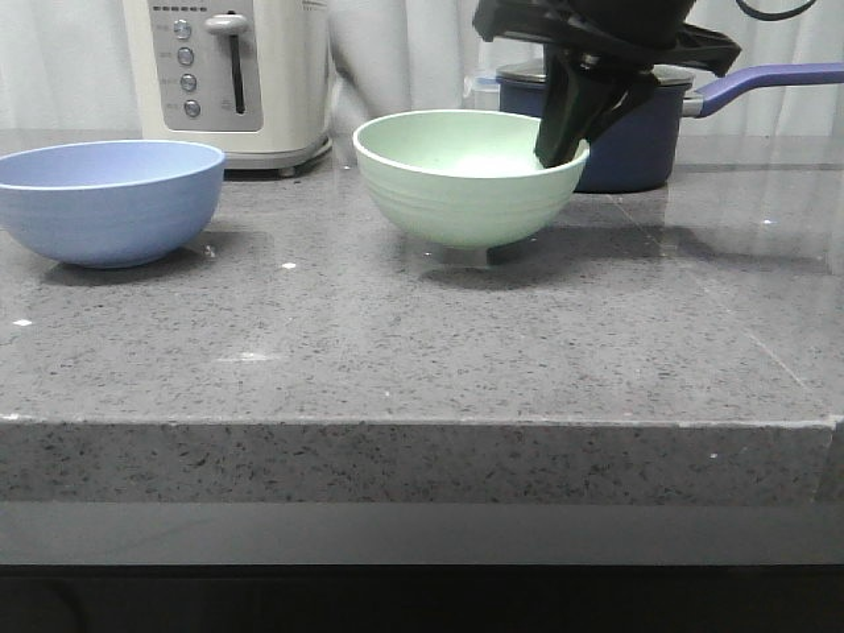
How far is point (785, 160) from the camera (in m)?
0.84
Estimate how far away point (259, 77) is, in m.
0.55
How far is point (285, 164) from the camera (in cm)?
58.4
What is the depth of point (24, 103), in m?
0.82
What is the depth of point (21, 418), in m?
0.24
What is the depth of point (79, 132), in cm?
83.5
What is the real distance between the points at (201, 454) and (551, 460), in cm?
13.5
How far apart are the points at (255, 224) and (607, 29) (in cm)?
36.3
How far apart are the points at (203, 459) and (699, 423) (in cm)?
18.9
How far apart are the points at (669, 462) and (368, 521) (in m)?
0.13
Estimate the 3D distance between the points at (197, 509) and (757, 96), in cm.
85.8
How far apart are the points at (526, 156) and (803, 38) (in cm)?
57.9
